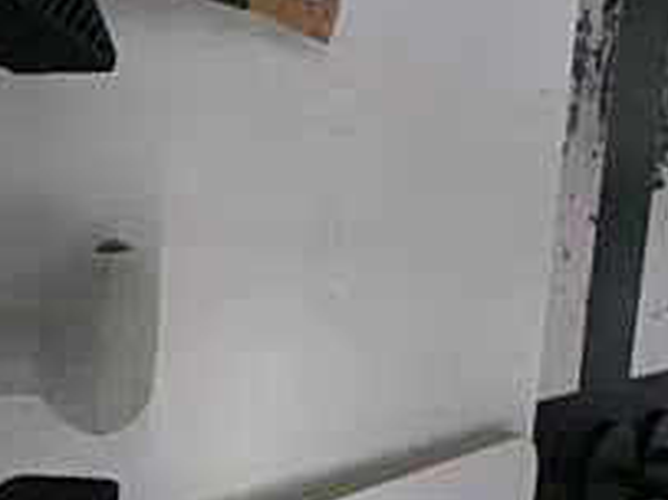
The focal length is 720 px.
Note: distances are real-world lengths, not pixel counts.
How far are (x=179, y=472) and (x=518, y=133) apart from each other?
31.2cm

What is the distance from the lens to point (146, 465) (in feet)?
1.09

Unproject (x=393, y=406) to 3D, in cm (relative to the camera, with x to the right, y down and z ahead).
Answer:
(3.7, 9.6, 43.6)

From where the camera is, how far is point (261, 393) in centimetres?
37.1

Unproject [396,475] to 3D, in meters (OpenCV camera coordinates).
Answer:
(0.040, 0.142, 0.443)

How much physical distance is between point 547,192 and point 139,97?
1.050 ft

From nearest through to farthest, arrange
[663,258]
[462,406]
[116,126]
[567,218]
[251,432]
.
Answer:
1. [116,126]
2. [251,432]
3. [462,406]
4. [567,218]
5. [663,258]

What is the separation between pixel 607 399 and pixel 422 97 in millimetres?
1999

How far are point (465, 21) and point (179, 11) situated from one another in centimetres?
19.6

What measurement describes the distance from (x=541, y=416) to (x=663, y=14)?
1269mm

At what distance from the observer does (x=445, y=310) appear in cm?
45.9

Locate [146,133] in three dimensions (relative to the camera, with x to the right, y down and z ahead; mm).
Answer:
(-81, -51, 318)

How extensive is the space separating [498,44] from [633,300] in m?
1.95

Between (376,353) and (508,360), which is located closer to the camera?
(376,353)

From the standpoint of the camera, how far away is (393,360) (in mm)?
432

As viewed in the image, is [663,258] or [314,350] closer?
[314,350]

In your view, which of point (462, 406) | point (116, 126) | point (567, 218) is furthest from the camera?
point (567, 218)

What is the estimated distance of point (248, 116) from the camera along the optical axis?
35.0 centimetres

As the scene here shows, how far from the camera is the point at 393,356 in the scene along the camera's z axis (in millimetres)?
432

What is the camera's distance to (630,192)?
2110 mm

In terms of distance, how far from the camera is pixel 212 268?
13.59 inches

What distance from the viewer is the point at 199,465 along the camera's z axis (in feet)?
1.15

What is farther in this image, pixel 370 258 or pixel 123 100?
pixel 370 258
